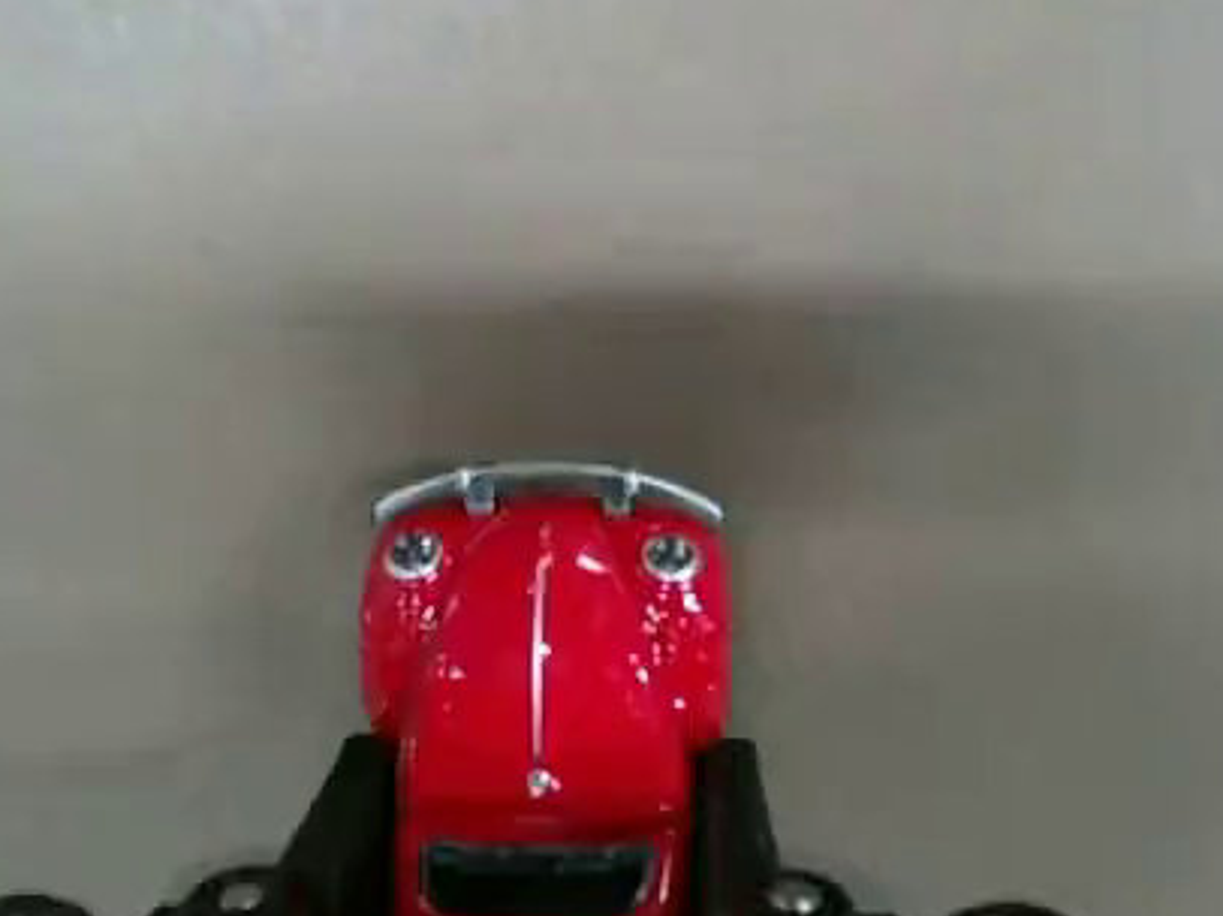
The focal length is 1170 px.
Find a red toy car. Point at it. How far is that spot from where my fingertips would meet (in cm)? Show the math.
Where the fingertips would meet: pixel (554, 796), depth ≈ 15.6 cm
Red toy car: pixel (546, 640), depth ≈ 13.5 cm
Forward = object depth - fingertip depth = 13.5 - 15.6 = -2.1 cm
Right of the fingertips ≈ 0.0 cm
Down from the fingertips ≈ -2.5 cm
Total distance = √(forward² + right² + down²) = √((-2.1)² + 0.0² + (-2.5)²) = 3.3 cm
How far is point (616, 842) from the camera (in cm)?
13.1
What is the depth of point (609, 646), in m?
0.136
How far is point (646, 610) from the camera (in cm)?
14.2
